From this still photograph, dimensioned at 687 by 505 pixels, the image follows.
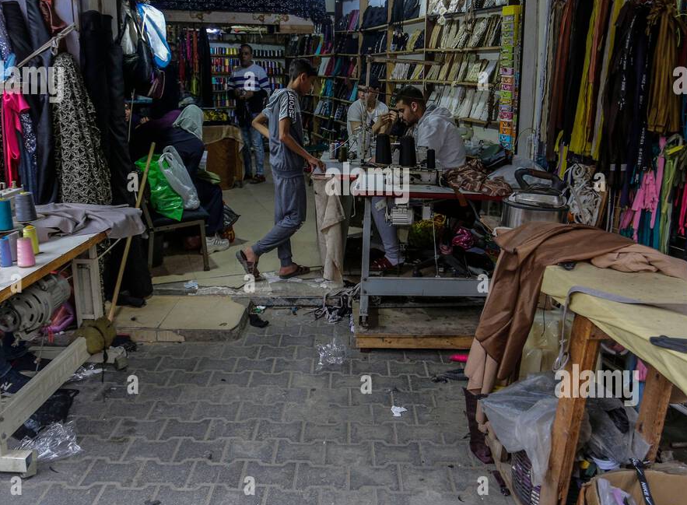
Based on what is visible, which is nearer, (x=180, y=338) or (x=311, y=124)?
(x=180, y=338)

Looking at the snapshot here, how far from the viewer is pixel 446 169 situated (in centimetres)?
540

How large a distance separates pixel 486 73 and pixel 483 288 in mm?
2914

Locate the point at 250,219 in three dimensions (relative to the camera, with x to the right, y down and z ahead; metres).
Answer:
(-1.19, -0.43, 7.85)

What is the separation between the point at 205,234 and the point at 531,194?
3.61 meters

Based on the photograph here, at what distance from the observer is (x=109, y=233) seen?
3.87 m

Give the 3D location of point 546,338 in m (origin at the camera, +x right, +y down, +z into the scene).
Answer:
(1.15, 0.49, 3.45)

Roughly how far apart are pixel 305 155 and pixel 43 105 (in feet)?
6.65

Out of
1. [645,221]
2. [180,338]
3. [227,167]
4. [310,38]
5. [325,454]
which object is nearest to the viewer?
[325,454]

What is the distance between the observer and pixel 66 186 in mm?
4540

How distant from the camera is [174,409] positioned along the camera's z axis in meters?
3.75

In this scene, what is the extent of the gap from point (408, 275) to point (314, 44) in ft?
27.5

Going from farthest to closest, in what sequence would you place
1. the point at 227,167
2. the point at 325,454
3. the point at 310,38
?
the point at 310,38
the point at 227,167
the point at 325,454

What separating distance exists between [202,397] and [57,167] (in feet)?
6.82

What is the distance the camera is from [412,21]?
8313mm

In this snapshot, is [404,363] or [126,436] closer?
[126,436]

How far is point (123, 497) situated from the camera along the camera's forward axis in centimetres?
298

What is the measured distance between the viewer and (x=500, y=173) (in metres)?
5.14

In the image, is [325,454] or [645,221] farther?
[645,221]

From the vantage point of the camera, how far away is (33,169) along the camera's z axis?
179 inches

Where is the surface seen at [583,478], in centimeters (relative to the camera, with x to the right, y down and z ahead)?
(101, 95, 259)

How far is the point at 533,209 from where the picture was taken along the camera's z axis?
3588 millimetres

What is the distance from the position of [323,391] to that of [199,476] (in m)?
1.06
